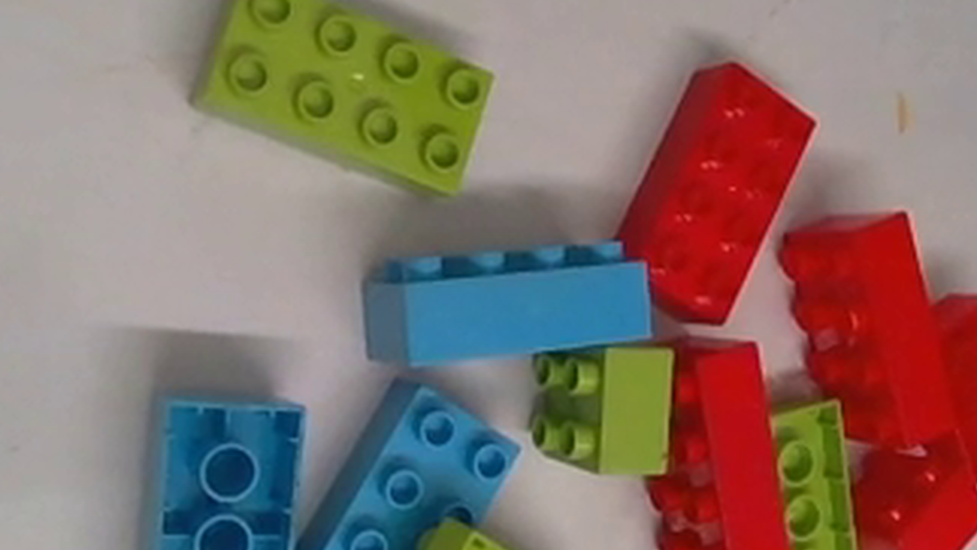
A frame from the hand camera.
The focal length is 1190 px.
the on-screen vertical direction for getting the lime brick seen at <310, 71> to the light blue lego seen at <564, 297> is down
The light blue lego seen at <564, 297>, when compared with the lime brick seen at <310, 71> in the photo, sits on the right.
